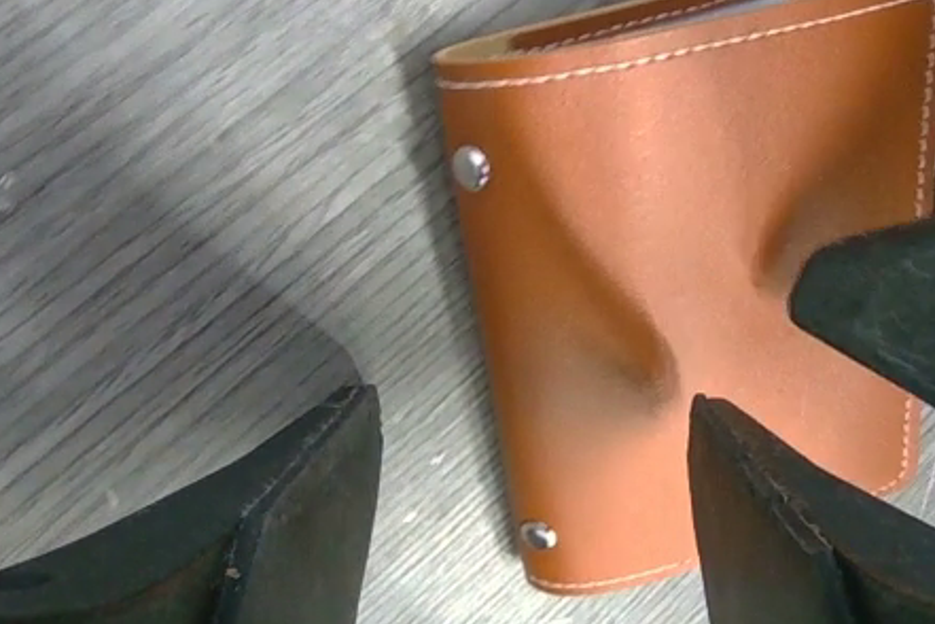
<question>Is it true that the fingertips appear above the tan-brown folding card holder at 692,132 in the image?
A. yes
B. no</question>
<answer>B</answer>
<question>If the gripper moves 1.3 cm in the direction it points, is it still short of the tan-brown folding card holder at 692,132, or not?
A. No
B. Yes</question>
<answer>B</answer>
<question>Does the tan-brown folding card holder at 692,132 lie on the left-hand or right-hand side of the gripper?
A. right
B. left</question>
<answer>A</answer>
